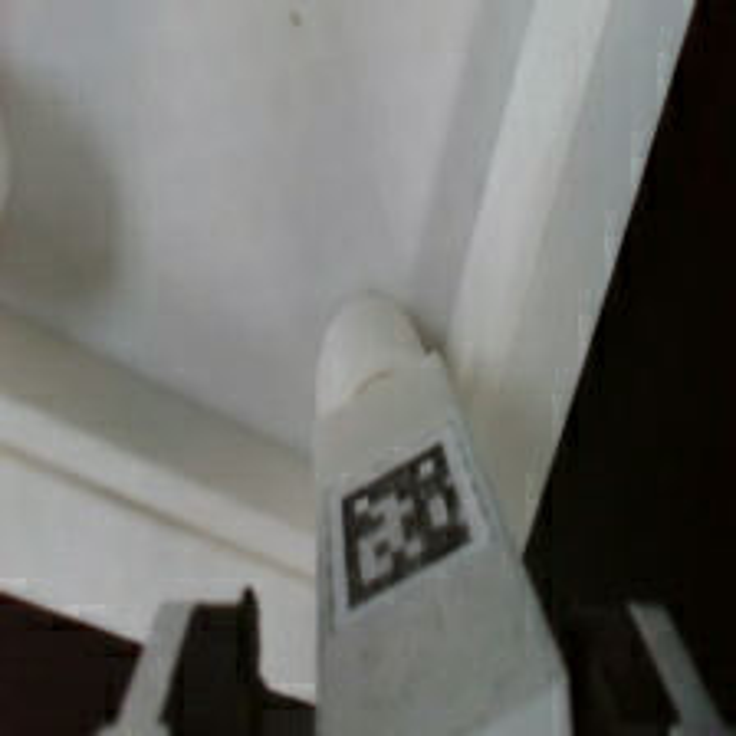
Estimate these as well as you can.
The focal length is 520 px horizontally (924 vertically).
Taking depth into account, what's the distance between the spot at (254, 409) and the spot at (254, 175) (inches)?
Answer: It comes to 1.4 in.
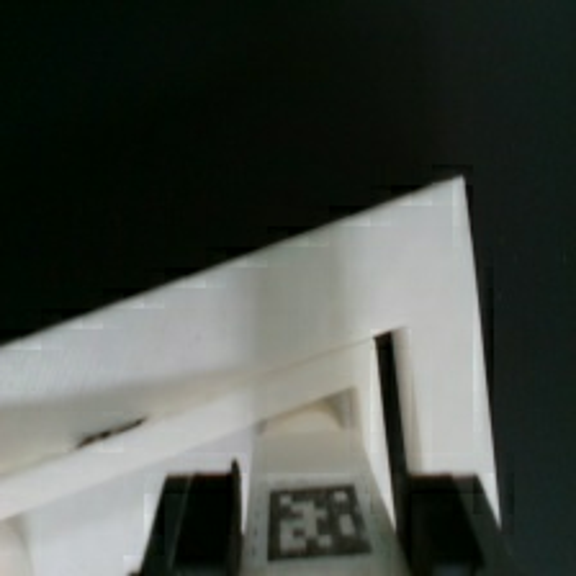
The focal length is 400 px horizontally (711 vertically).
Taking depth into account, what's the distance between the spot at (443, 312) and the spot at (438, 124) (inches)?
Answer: It comes to 1.7 in.
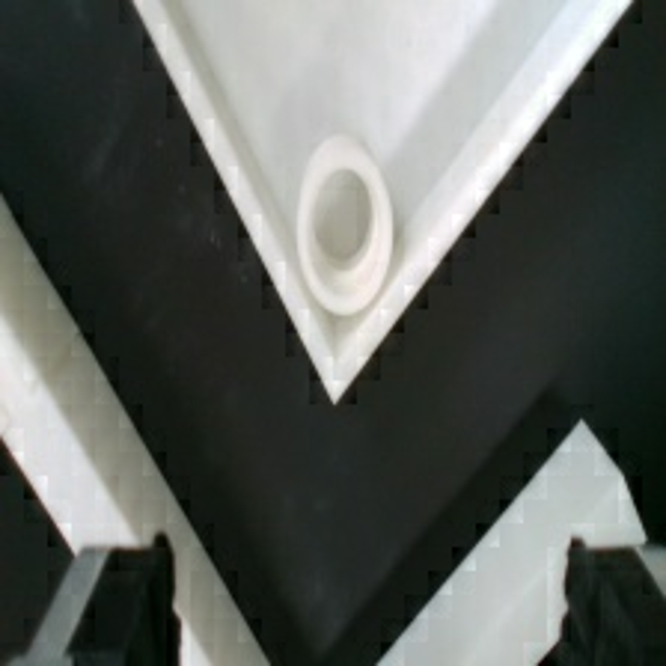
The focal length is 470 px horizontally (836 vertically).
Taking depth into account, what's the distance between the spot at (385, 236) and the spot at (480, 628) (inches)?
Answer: It comes to 3.8 in.
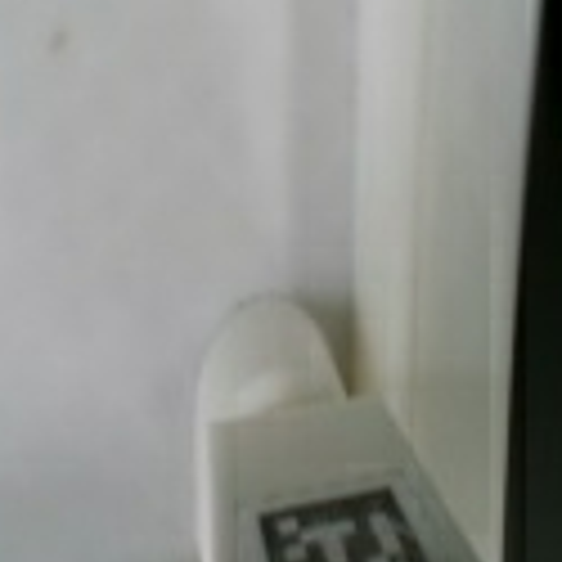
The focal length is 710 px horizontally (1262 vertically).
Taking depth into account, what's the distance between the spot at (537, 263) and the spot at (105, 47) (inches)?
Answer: It comes to 3.9 in.
